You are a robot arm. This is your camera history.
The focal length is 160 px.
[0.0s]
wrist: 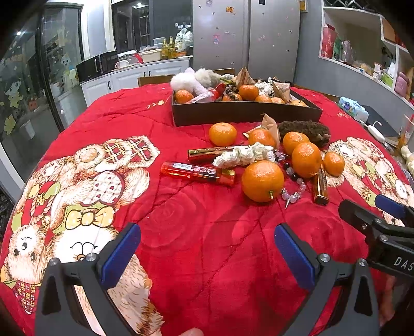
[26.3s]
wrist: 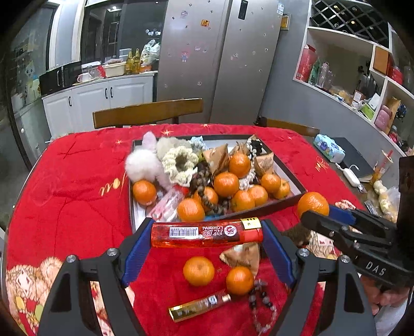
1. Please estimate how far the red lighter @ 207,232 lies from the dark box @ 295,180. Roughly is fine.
27 cm
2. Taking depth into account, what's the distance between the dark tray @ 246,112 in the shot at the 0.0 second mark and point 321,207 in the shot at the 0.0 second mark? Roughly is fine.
19 cm
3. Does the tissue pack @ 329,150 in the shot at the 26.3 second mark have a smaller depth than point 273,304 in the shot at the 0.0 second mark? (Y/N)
N
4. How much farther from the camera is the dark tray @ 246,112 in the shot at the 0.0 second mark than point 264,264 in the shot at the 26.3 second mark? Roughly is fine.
5 cm
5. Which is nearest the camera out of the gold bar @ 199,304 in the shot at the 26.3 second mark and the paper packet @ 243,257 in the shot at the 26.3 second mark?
the gold bar
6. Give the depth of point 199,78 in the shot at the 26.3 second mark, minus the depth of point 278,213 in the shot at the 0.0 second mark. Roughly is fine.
85 cm
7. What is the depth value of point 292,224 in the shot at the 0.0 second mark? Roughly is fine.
13 cm
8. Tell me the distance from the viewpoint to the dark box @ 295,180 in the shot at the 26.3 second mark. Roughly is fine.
30 cm
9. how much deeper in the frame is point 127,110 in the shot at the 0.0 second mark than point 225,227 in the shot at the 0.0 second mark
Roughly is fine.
19 cm
